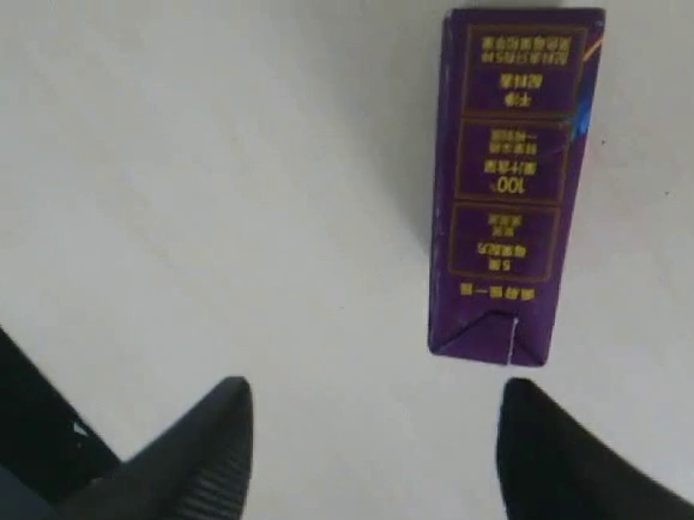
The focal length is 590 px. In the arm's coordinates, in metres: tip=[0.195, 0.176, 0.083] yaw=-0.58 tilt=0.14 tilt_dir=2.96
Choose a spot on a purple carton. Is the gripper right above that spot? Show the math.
Purple carton: pixel (514, 180)
Where the gripper would land: (410, 248)
Error right in the picture ≈ 0.026 m
Error up in the picture ≈ 0.041 m
Picture right, in the arm's axes = (cos(yaw), sin(yaw)) = (cos(-0.58), sin(-0.58)) = (0.836, -0.548)
Picture up, in the arm's axes = (-sin(yaw), cos(yaw)) = (0.548, 0.836)
Move = error right × picture right + error up × picture up = 0.026 × (0.836, -0.548) + 0.041 × (0.548, 0.836) = (0.044, 0.020) m
Target = tip + move = (0.195, 0.176) + (0.044, 0.020) = (0.239, 0.196) m
Length of the move = √(0.044² + 0.020²) = 0.048 m
Lined up (within 0.02 m)? 0.048 ≥ 0.02, so no
